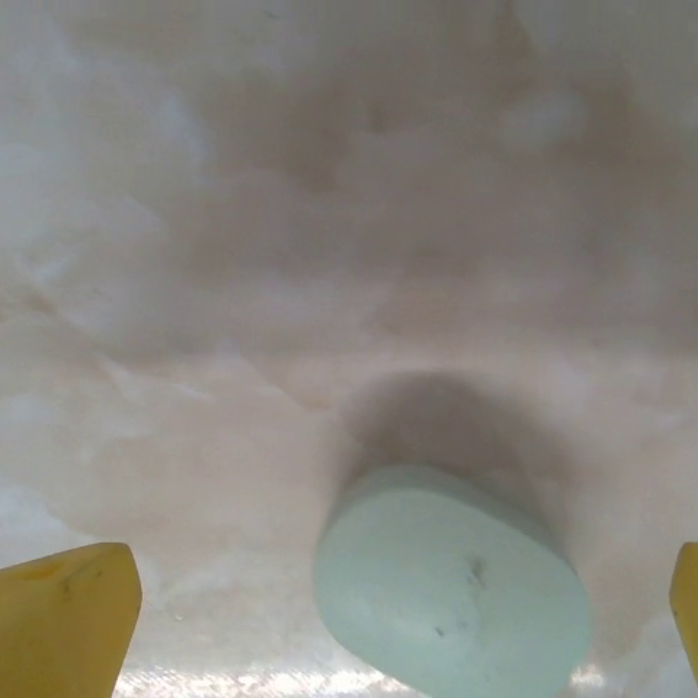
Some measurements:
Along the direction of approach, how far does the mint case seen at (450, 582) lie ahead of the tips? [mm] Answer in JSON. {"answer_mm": 12}
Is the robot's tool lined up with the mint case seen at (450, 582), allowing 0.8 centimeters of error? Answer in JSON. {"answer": false}
